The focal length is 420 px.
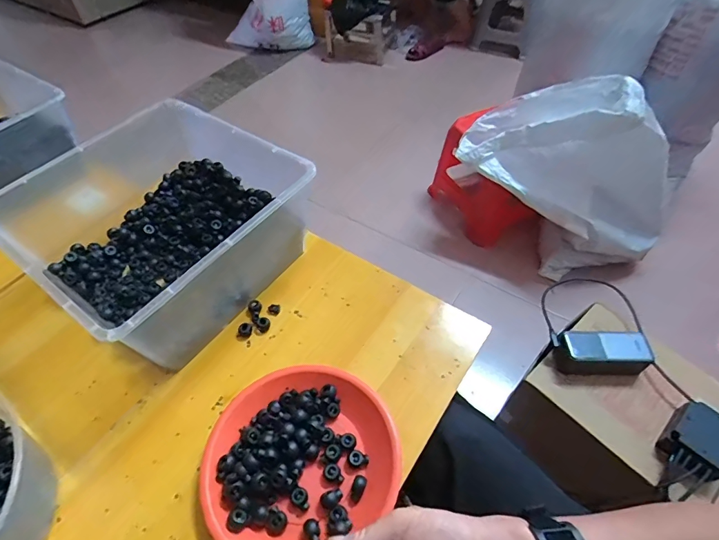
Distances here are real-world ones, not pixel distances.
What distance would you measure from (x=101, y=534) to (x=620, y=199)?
1162mm

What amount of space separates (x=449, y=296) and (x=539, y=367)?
20.06 inches

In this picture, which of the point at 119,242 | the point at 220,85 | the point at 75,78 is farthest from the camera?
the point at 75,78

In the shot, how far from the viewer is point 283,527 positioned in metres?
0.406

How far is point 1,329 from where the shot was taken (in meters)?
0.535

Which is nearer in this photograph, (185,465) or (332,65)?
(185,465)

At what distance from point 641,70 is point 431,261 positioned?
836mm

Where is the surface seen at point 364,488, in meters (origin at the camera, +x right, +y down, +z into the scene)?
(0.005, 0.219, 0.423)

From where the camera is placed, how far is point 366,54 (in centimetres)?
172.9

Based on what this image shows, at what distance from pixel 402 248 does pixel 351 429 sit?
79.7 cm

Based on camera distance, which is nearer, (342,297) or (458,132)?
(342,297)

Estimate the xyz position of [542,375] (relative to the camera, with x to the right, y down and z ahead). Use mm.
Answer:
(293, 169, 674)

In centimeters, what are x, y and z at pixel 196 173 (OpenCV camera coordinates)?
(-24.2, -14.3, 62.4)

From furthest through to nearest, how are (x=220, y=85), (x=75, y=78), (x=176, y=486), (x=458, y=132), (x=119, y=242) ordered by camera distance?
(x=75, y=78) → (x=220, y=85) → (x=458, y=132) → (x=119, y=242) → (x=176, y=486)

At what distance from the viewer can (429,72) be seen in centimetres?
168.7

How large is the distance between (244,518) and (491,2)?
1857 millimetres

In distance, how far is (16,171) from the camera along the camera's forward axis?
0.638 meters

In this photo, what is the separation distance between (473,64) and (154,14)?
141.8 cm

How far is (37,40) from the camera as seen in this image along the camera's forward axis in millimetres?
2129

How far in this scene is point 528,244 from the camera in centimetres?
115.0

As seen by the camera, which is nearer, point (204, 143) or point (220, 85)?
point (204, 143)

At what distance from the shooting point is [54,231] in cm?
67.4

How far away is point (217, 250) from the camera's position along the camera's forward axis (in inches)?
17.18
